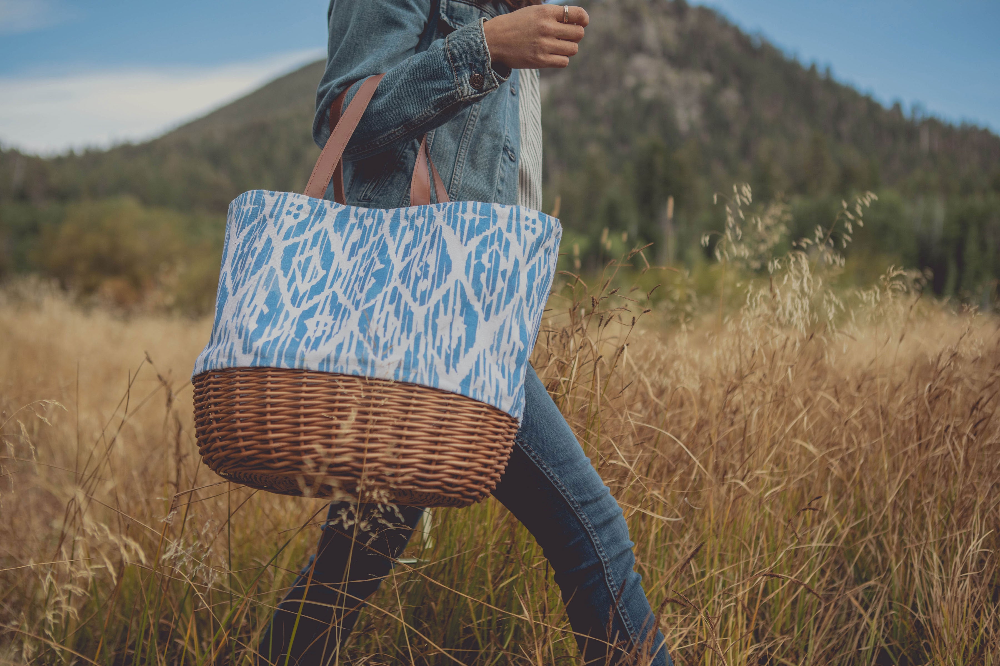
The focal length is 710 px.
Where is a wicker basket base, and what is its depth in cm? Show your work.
Pixel: (350, 436)
Endpoints: (197, 418), (509, 454)
Apparent span = sqrt((509 - 197)**2 + (454 - 418)**2) = 314 px
Actual span ~ 37.0 cm
Depth = focal length * actual span / apparent span = 710 * 37.0 / 314 = 83.7 cm
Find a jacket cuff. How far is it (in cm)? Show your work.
Pixel: (473, 62)
Endpoints: (462, 26), (484, 94)
Apparent span = sqrt((484 - 462)**2 + (94 - 26)**2) = 71 px
Actual span ~ 9.7 cm
Depth = focal length * actual span / apparent span = 710 * 9.7 / 71 = 97.0 cm
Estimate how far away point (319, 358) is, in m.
0.85
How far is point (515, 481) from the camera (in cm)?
97.6
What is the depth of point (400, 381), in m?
0.85
